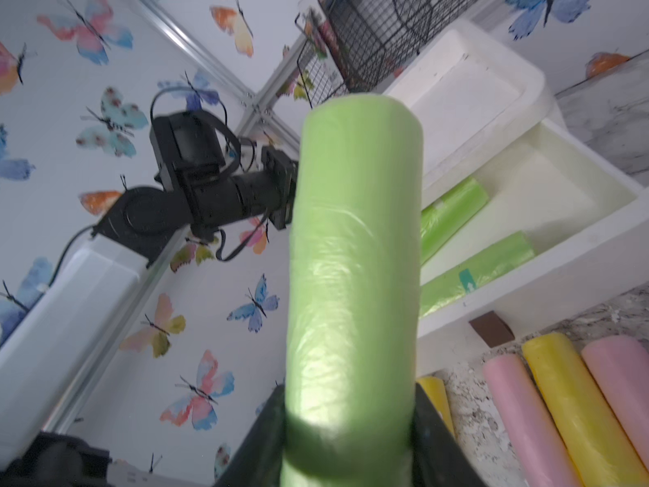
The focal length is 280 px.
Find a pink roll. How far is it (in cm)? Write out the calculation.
Pixel: (549, 470)
Edges: (509, 437), (551, 418)
Apparent size = √((551 - 509)² + (437 - 418)²) = 46 px
Actual size ≈ 4.7 cm
Depth = focal length · actual size / apparent size = 280 · 4.7 / 46 = 28.6 cm
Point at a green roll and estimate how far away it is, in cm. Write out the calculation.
Pixel: (355, 224)
Edges: (290, 290), (419, 296)
Apparent size = √((419 - 290)² + (296 - 290)²) = 129 px
Actual size ≈ 4.1 cm
Depth = focal length · actual size / apparent size = 280 · 4.1 / 129 = 8.9 cm
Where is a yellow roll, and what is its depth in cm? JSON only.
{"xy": [609, 466], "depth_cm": 23.9}
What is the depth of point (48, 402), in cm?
23.3
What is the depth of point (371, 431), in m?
0.07
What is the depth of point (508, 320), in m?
0.22
